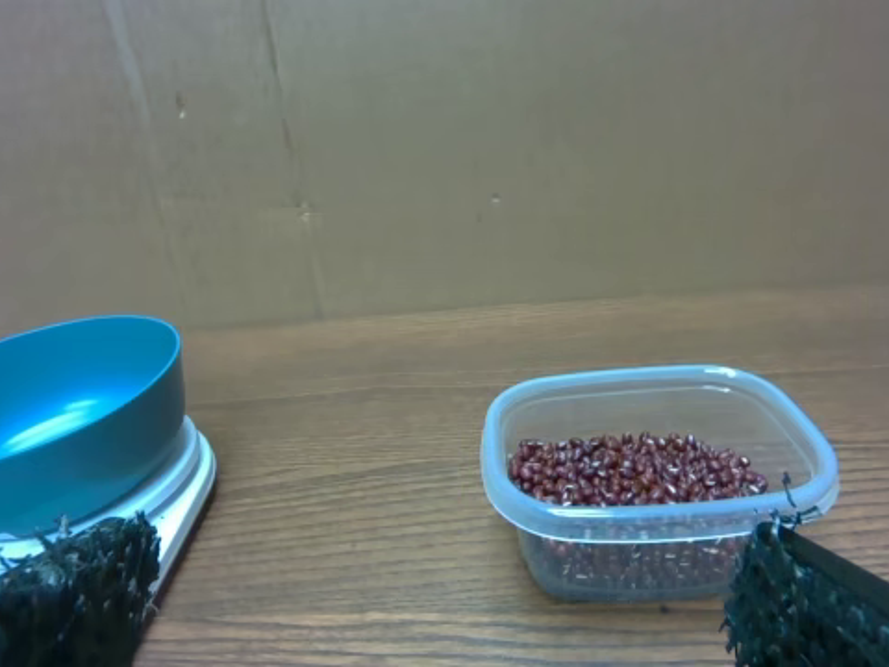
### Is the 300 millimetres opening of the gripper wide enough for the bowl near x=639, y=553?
Yes

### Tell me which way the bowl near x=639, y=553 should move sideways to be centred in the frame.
Left

